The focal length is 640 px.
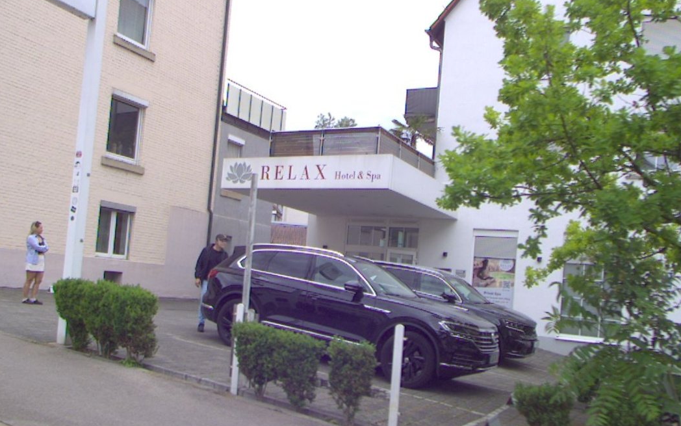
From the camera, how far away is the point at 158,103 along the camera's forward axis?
751 inches

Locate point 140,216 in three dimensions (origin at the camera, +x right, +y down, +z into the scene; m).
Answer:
(-5.87, 0.12, 18.54)

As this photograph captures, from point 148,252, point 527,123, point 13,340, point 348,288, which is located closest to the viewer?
point 527,123

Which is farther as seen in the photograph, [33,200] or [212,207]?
[212,207]

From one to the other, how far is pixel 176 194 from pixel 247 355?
1430 centimetres

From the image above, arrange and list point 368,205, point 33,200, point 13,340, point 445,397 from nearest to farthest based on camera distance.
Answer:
point 13,340 < point 445,397 < point 33,200 < point 368,205

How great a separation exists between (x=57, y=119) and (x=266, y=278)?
9.09 metres

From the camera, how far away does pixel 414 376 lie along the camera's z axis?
8584 millimetres

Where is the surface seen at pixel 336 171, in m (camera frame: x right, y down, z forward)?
(-0.10, -0.93, 15.21)

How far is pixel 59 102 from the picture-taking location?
16.0 meters

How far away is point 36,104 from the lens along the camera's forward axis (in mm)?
15419

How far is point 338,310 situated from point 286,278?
1.03m

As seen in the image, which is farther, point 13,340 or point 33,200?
point 33,200

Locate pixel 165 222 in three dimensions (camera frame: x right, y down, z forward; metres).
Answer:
(-5.37, 0.29, 19.42)

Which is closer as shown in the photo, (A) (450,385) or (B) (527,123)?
(B) (527,123)

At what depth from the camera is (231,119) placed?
22.2m

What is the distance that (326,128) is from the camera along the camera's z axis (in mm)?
19453

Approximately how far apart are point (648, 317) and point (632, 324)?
0.57 meters

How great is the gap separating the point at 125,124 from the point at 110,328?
600 inches

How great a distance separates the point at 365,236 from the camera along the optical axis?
2184 centimetres

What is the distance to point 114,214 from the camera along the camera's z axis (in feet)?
58.5

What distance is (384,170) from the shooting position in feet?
48.1

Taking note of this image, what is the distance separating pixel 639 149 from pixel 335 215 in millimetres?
14858
